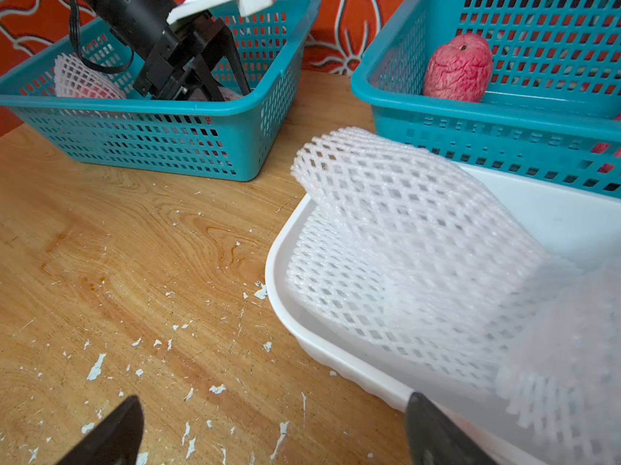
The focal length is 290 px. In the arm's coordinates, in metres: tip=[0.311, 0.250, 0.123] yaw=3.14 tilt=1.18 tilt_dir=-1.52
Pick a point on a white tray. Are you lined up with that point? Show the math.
White tray: at (585, 224)
Spot straight below the gripper: (300, 457)
Error right in the picture: about 0.193 m
Error up in the picture: about 0.107 m
Picture right, in the arm's axes = (cos(yaw), sin(yaw)) = (cos(3.14), sin(3.14)) = (-1.000, 0.002)
Picture up, in the arm's axes = (-sin(yaw), cos(yaw)) = (-0.002, -1.000)
Move = error right * picture right + error up * picture up = 0.193 * (-1.000, 0.002) + 0.107 * (-0.002, -1.000) = (-0.193, -0.107) m
Goal = tip + move = (0.311, 0.250) + (-0.193, -0.107) = (0.118, 0.143) m
Distance to move = sqrt((-0.193)^2 + (-0.107)^2) = 0.221 m
Lined up (within 0.02 m)? 0.221 >= 0.02, so no
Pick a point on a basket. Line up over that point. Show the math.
Basket: at (193, 138)
Spot straight below the gripper: (300, 457)
Error right in the picture: about -0.088 m
Error up in the picture: about 0.239 m
Picture right, in the arm's axes = (cos(yaw), sin(yaw)) = (cos(3.14), sin(3.14)) = (-1.000, 0.002)
Picture up, in the arm's axes = (-sin(yaw), cos(yaw)) = (-0.002, -1.000)
Move = error right * picture right + error up * picture up = -0.088 * (-1.000, 0.002) + 0.239 * (-0.002, -1.000) = (0.088, -0.239) m
Goal = tip + move = (0.311, 0.250) + (0.088, -0.239) = (0.399, 0.011) m
Distance to move = sqrt(0.088^2 + (-0.239)^2) = 0.255 m
Lined up before moving (within 0.02 m)? 0.255 >= 0.02, so no
